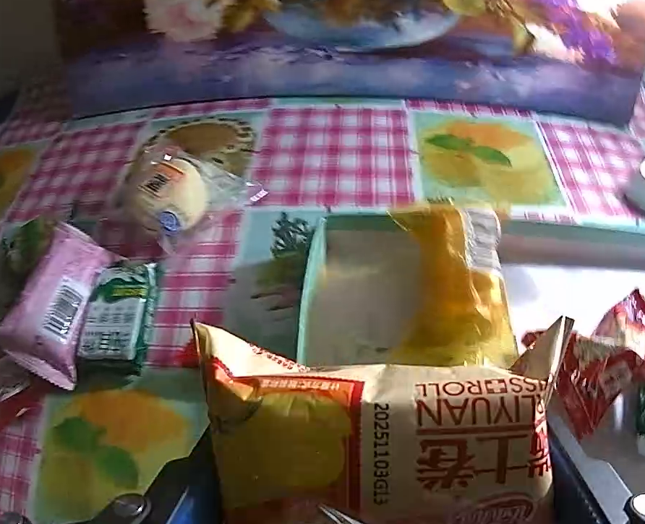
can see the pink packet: Yes.
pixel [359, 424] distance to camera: 8 centimeters.
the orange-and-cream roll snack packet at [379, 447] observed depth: 8 centimeters.
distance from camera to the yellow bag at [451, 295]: 21 centimeters.
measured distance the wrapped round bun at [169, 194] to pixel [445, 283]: 18 centimeters.
